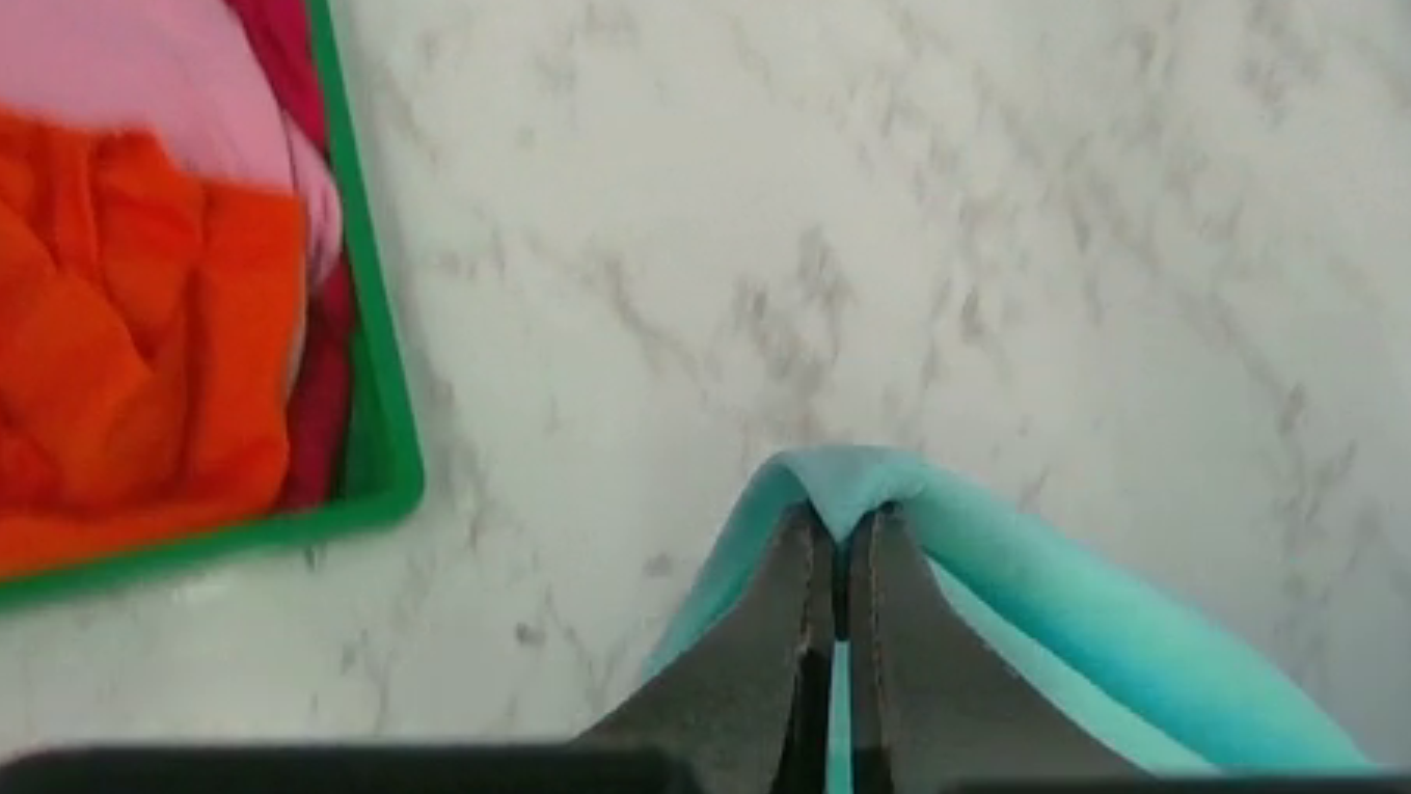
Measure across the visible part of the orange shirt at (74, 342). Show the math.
Actual size ≈ 15.3 cm
Endpoints: (74, 132), (74, 558)
Size in pixels = 558 − 132 = 426 px
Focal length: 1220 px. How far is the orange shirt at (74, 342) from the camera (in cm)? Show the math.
Distance from the camera = focal length × actual size / size in pixels = 1220 × 15.3 / 426 = 43.8 cm
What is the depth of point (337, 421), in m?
0.51
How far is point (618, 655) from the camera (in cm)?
52.2
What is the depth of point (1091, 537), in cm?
60.1
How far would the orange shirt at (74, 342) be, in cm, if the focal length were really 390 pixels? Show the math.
Distance from the camera = focal length × actual size / size in pixels = 390 × 15.3 / 426 = 14.0 cm
